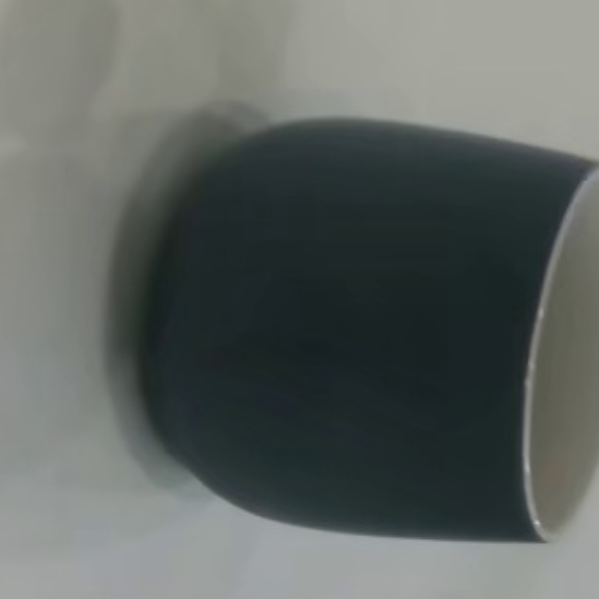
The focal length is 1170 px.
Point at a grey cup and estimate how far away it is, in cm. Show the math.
Location: (371, 329)
Endpoints: (361, 532), (406, 126)
Span in the image = √((406 - 361)² + (532 - 126)²) = 408 px
Physical span ≈ 9.0 cm
Depth = focal length · physical span / span in the image = 1170 · 9.0 / 408 = 25.8 cm
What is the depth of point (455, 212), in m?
0.23
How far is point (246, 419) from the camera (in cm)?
25.9
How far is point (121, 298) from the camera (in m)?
0.26
